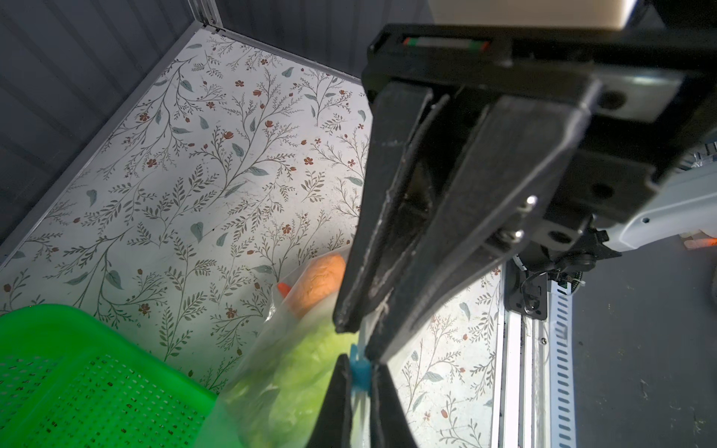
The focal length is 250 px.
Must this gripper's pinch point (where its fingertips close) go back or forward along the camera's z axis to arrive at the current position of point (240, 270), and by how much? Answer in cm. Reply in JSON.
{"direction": "forward", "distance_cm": 28.6}

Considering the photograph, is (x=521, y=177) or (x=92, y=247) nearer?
(x=521, y=177)

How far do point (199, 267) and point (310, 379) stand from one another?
284mm

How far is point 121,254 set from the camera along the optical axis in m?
0.365

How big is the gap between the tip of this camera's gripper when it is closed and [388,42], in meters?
0.117

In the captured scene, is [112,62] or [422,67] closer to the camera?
[422,67]

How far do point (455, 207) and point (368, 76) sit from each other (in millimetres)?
59

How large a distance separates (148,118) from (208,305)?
33.5cm

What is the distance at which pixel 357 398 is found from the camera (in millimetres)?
85

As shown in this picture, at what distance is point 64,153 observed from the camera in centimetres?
40.8

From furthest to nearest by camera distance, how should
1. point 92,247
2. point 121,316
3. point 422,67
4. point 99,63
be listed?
point 99,63
point 92,247
point 121,316
point 422,67

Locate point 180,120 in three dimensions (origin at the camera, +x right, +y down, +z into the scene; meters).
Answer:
(-0.320, -0.175, 0.452)

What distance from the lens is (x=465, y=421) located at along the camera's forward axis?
1.164 feet

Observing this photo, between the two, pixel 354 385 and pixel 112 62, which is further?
pixel 112 62

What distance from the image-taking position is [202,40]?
0.522 m

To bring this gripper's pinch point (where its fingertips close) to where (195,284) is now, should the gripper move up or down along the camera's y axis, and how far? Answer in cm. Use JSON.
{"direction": "down", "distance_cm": 3.1}

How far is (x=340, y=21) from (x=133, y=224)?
510mm

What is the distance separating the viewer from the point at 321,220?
426 millimetres

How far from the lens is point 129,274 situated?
0.357m

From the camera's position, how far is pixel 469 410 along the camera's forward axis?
360mm

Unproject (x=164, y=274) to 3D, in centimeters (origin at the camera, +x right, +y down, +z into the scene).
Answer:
(-28.1, 6.8, 36.3)

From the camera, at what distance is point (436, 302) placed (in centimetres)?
8.9

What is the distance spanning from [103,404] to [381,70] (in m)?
0.456

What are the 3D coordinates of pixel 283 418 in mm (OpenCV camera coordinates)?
(-48, 116, 160)

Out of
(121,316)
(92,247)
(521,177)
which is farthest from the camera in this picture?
(92,247)

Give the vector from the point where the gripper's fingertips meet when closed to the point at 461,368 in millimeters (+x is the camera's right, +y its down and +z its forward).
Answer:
(155, 151, 284)

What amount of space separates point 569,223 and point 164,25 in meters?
0.725
